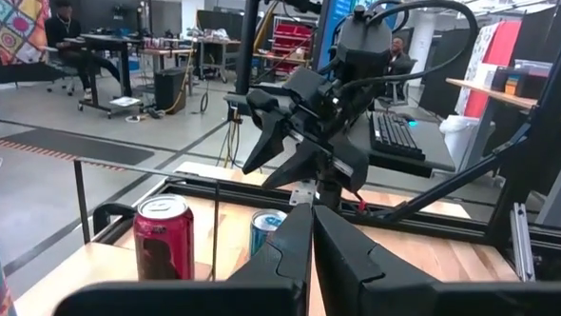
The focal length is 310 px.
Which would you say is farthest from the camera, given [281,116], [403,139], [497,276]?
[403,139]

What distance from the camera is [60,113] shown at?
12.204 ft

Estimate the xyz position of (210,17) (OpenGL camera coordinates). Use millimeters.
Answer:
(-1198, 2402, -5309)

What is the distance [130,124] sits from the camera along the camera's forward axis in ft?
11.90

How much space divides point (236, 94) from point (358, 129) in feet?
1.53

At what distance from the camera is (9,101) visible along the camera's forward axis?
12.915 feet

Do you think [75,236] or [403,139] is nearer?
[403,139]

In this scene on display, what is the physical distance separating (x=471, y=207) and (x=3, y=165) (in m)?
3.90

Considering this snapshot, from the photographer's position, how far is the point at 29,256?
1.60 metres

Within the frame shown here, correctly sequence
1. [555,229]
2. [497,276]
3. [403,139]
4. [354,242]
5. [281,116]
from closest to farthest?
[354,242], [281,116], [497,276], [555,229], [403,139]

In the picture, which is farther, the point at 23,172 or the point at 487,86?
the point at 487,86

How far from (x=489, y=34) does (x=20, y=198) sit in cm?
480.8

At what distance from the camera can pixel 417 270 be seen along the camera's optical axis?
0.06 meters

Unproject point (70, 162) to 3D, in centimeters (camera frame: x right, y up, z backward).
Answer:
(-179.0, -3.7, -262.6)

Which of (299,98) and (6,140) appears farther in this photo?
(6,140)

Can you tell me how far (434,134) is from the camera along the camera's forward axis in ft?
3.90

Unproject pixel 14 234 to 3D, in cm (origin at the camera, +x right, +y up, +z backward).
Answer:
(-151.4, -43.6, -174.5)

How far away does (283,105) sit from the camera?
0.41 m

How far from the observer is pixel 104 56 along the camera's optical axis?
13.369 feet

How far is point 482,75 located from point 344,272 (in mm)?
3317

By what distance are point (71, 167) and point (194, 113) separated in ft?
6.50

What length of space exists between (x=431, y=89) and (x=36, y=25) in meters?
6.15

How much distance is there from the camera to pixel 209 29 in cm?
538.7
